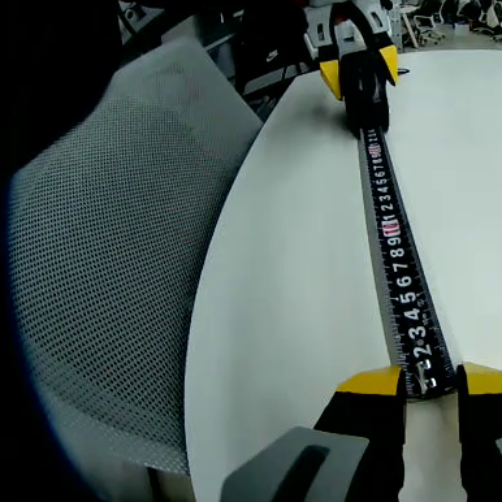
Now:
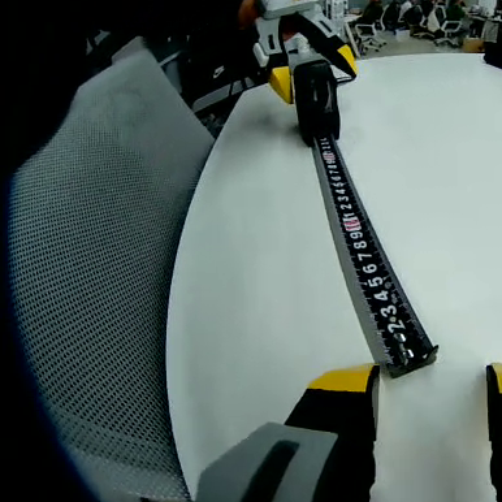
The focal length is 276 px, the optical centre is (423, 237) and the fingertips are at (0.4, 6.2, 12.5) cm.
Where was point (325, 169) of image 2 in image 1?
[369, 165]
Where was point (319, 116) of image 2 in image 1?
[367, 106]
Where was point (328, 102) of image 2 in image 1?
[375, 92]
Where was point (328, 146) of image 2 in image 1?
[375, 138]
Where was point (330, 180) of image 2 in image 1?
[373, 177]
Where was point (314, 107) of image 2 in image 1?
[361, 96]
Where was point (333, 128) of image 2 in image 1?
[382, 119]
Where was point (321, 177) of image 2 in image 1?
[363, 173]
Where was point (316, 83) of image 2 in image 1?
[363, 73]
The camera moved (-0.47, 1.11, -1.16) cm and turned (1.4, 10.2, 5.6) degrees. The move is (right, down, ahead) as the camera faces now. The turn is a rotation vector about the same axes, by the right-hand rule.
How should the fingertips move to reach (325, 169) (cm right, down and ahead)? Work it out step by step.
Same point in image 1: (369, 165)
Lens distortion: too large to triangulate
Estimated depth ≈ 22.2 cm
Right of the camera ≈ -8.4 cm
Down from the camera ≈ -5.9 cm
From the fingertips = (right, down, depth) − fingertips = (-8.4, -5.9, 22.2) − (0.4, 6.2, 12.5) = (-8.8, -12.1, 9.7) cm
If I closed now, would that point be between the fingertips? no
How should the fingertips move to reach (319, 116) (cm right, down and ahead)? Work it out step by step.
Same point in image 1: (367, 106)
Lens distortion: too large to triangulate
Estimated depth ≈ 24.9 cm
Right of the camera ≈ -10.6 cm
Down from the camera ≈ -12.4 cm
From the fingertips = (right, down, depth) − fingertips = (-10.6, -12.4, 24.9) − (0.4, 6.2, 12.5) = (-11.0, -18.6, 12.4) cm
If I closed now, would that point be between the fingertips? no
